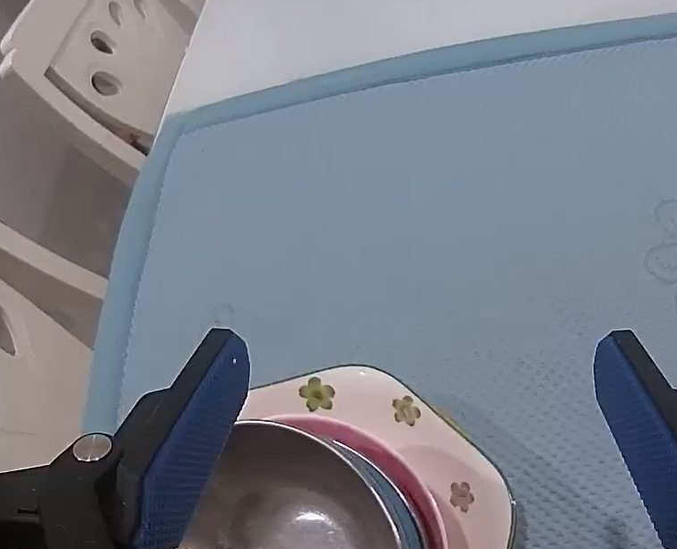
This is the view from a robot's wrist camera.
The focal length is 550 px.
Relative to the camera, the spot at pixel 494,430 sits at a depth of 0.298 m.
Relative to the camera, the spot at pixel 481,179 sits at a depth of 0.384 m.
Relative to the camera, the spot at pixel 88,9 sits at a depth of 0.581 m.
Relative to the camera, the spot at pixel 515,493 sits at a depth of 0.278 m.
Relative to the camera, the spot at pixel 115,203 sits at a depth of 1.315 m.
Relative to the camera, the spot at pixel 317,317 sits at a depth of 0.370 m.
